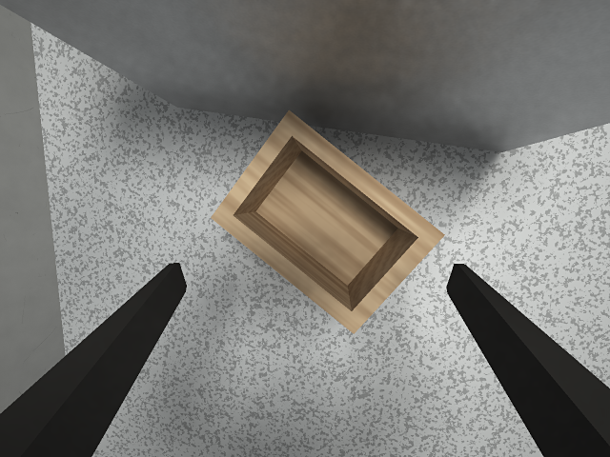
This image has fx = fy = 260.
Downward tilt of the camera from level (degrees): 81 deg
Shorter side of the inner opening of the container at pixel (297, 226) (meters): 0.051 metres
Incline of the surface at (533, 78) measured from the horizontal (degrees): 90 deg
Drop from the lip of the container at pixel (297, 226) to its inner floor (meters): 0.042 metres
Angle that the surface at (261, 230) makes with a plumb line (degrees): 0 deg
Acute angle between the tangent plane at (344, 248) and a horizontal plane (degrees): 0 deg
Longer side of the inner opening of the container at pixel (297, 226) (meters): 0.081 metres
